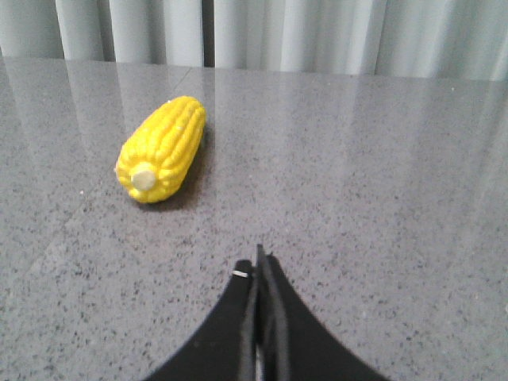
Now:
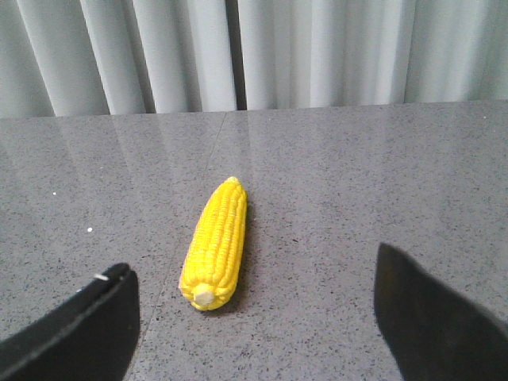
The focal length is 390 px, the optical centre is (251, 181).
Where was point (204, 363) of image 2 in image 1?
[136, 249]
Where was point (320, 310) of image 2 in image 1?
[278, 212]
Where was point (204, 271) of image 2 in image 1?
[146, 147]
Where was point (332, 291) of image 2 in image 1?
[293, 198]
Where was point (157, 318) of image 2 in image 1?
[84, 210]
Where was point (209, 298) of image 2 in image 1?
[150, 180]
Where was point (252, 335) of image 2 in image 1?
[198, 228]
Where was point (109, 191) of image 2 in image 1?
[48, 110]
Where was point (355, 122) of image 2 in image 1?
[325, 83]
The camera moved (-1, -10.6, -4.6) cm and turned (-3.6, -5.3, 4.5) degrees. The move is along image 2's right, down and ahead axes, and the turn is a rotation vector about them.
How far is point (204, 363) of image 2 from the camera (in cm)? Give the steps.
In image 1: (136, 249)
Lens distortion: small
Corrected for the turn = (136, 249) rotated by (3.6, 5.3, -4.5) degrees = (180, 230)
Disparity in y = 230 - 363 = -133 px
Pixels from centre = 230 - 181 = 49 px
Depth = (focal length * move down - pixels from centre * move ahead) / disparity = (390 * (-10.6) - 49 * (-4.6)) / (-133) = (-4134 - (-225.4)) / (-133) = -3908.6 / (-133) = 29.4 cm
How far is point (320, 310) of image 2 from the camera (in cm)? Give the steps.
In image 1: (278, 212)
Lens distortion: small
Corrected for the turn = (278, 212) rotated by (3.6, 5.3, -4.5) degrees = (316, 184)
Disparity in y = 184 - 310 = -126 px
Pixels from centre = 184 - 181 = 3 px
Depth = (focal length * move down - pixels from centre * move ahead) / disparity = (390 * (-10.6) - 3 * (-4.6)) / (-126) = (-4134 - (-13.8)) / (-126) = -4120.2 / (-126) = 32.7 cm
